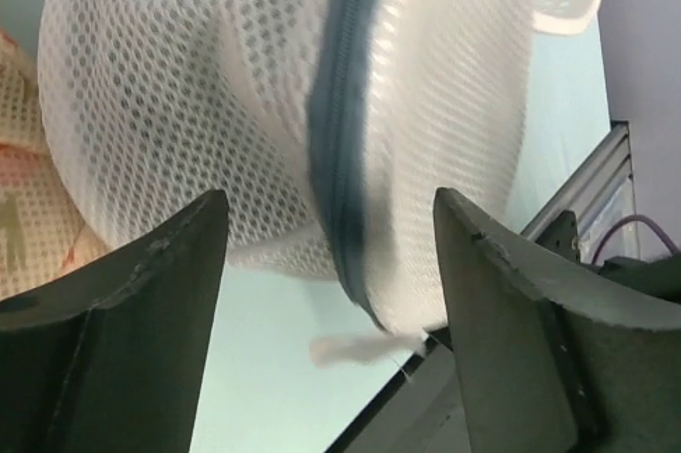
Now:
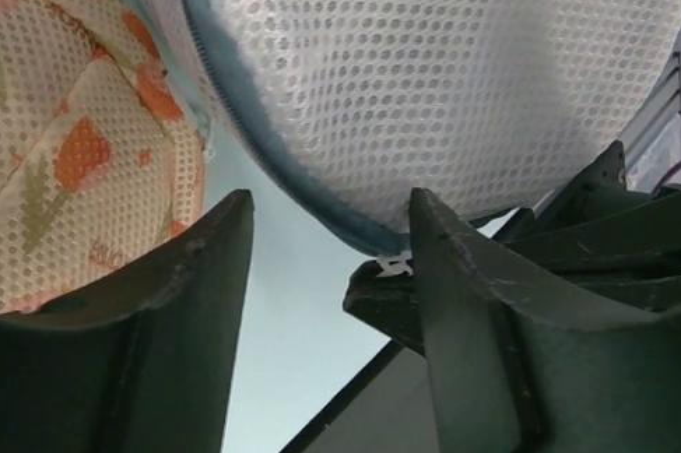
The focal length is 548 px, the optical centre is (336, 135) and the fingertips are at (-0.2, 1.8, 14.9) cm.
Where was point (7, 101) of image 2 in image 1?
[26, 260]
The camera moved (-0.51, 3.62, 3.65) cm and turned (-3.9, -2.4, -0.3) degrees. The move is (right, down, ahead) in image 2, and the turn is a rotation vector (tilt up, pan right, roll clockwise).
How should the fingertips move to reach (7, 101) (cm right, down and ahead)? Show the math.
Match in image 1: (26, 260)
Lens distortion: small
Without the rotation = (26, 260) rotated by (3.9, 2.4, 0.3) degrees = (59, 217)
Parallax in y = 217 - 101 = 116 px
Pixels from centre = 217 - 135 = 82 px
Depth = (focal length · move down - pixels from centre · move ahead) / parallax = (548 · 3.62 - 82 · 3.65) / 116 = (1983.76 - 299.3) / 116 = 1684.46 / 116 = 14.5 cm
Right of the camera = (x - centre x) · depth / focal length = (7 - 336) · 14.5 / 548 = -8.7 cm
Down from the camera = (y - centre y) · depth / focal length = (101 - 135) · 14.5 / 548 = -0.9 cm
From the fingertips = (right, down, depth) - fingertips = (-8.7, -0.9, 14.5) - (-0.2, 1.8, 14.9) = (-8.5, -2.7, -0.4) cm
Between the fingers? no
